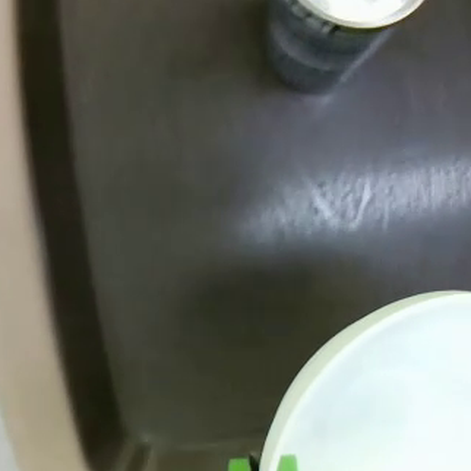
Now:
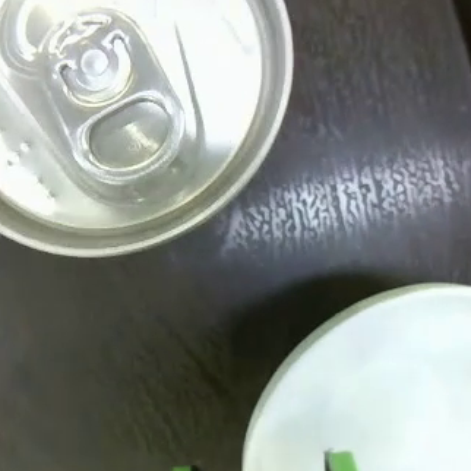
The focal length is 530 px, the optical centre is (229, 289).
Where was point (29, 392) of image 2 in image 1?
[183, 192]
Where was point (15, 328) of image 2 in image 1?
[182, 145]
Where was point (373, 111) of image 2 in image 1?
[421, 46]
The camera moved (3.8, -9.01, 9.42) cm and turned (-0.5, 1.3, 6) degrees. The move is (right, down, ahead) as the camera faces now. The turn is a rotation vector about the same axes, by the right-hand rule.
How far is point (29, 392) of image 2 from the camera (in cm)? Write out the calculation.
Same point in image 1: (183, 192)
Lens distortion: too large to triangulate
Estimated depth ~ 18.6 cm
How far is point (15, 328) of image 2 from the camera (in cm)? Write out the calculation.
Same point in image 1: (182, 145)
Lens distortion: too large to triangulate
Estimated depth ~ 18.1 cm
